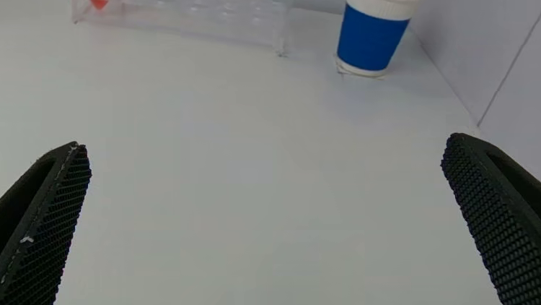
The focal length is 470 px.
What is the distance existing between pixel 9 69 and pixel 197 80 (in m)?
0.167

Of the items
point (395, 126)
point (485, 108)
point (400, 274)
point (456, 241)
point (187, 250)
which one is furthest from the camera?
point (485, 108)

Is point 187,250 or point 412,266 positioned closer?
point 187,250

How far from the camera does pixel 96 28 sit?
499mm

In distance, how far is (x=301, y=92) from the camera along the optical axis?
1.545 feet

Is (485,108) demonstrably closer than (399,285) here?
No

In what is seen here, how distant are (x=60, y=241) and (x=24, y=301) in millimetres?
21

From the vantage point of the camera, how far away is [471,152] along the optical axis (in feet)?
0.384

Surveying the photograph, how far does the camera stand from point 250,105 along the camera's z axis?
0.433 metres

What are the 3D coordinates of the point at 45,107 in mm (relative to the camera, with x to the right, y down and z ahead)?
(-181, -36, 363)

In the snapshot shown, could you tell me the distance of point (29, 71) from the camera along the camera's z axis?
402 millimetres

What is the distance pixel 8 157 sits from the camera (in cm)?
30.7

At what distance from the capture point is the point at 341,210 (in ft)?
1.110

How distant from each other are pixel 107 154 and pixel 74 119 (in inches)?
2.03

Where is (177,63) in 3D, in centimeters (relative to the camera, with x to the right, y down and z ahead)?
(-9.4, -8.8, 46.7)

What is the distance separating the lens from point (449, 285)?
30.0 centimetres

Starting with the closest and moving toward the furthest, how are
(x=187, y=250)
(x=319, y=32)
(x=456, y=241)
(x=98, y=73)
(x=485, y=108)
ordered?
(x=187, y=250)
(x=456, y=241)
(x=98, y=73)
(x=485, y=108)
(x=319, y=32)

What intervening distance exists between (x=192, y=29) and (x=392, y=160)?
0.867 ft

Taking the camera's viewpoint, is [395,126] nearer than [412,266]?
No

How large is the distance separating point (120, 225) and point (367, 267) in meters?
0.157

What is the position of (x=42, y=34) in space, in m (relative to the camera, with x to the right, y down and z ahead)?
(-0.232, -0.120, 0.463)

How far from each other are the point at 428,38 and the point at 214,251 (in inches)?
18.55

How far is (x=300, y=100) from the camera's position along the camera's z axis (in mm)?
457
